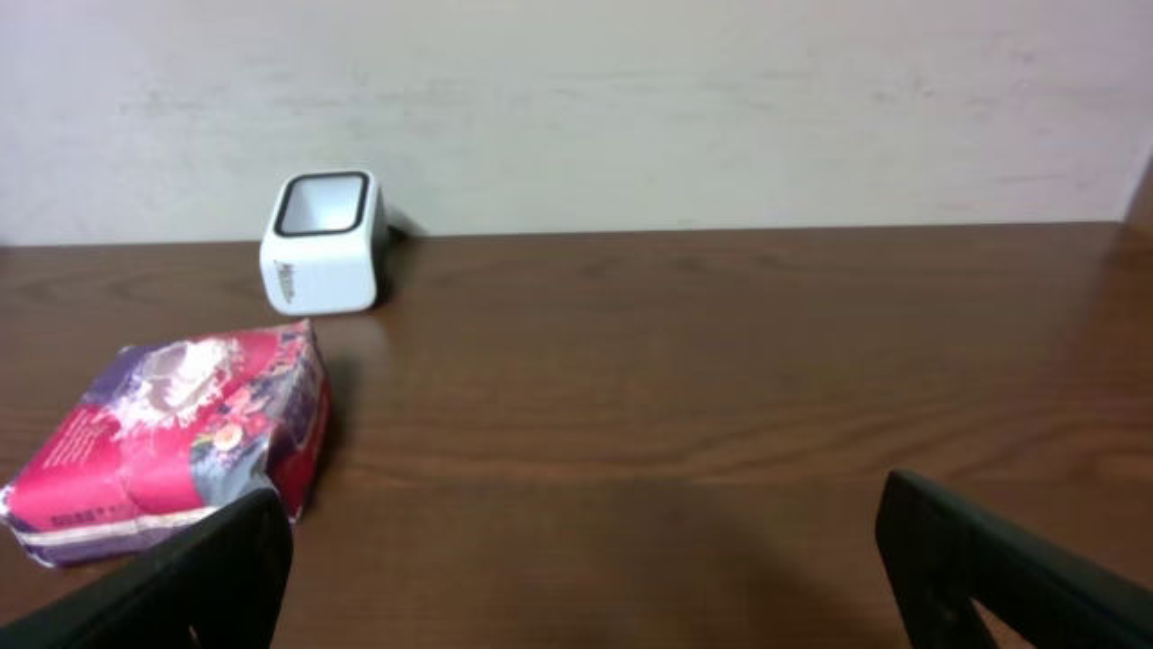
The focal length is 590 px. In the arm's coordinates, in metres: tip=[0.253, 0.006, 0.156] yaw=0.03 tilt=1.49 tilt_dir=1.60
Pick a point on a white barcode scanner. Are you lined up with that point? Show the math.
White barcode scanner: pixel (326, 235)
Where the gripper would land, going straight down: below the image
Error right in the image: about -0.201 m
Error up in the image: about 0.371 m
Image right, in the arm's axes = (cos(yaw), sin(yaw)) = (cos(0.03), sin(0.03)) = (1.000, 0.030)
Image up, in the arm's axes = (-sin(yaw), cos(yaw)) = (-0.030, 1.000)
Move = error right * image right + error up * image up = -0.201 * (1.000, 0.030) + 0.371 * (-0.030, 1.000) = (-0.212, 0.365) m
New position = tip + move = (0.253, 0.006) + (-0.212, 0.365) = (0.041, 0.371) m
Distance to move = sqrt((-0.212)^2 + 0.365^2) = 0.422 m
Lined up (within 0.02 m)? 0.422 >= 0.02, so no
